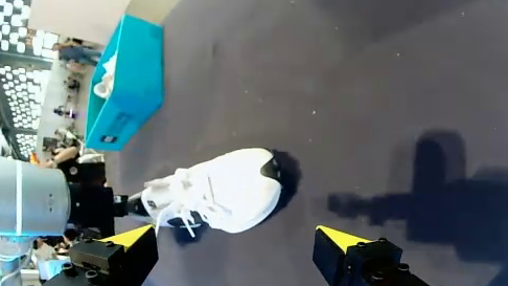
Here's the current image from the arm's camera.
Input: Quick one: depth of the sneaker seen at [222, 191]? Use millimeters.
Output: 261
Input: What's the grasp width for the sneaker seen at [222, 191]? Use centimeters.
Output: 9.2
